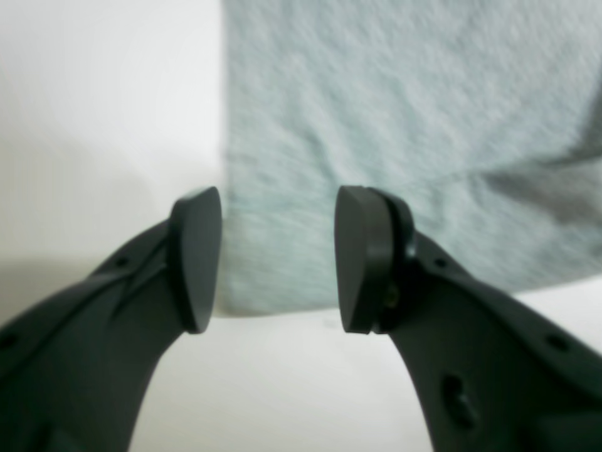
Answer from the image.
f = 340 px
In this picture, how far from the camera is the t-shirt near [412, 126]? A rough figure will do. ~23 cm
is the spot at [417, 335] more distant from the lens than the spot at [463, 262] no
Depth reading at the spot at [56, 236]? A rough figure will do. ~23 cm
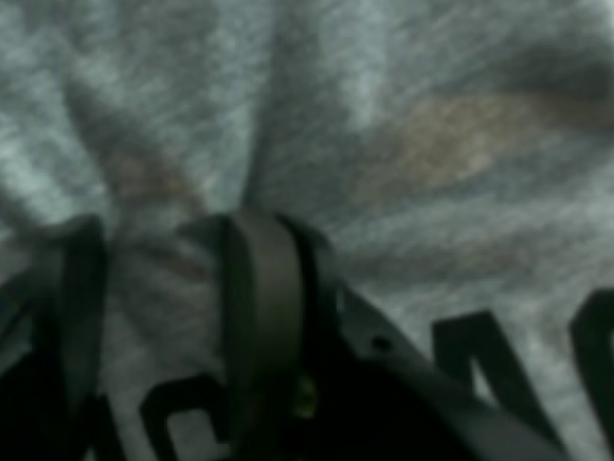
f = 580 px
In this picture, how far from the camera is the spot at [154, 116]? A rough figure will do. ~12 cm
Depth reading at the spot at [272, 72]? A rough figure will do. ~13 cm
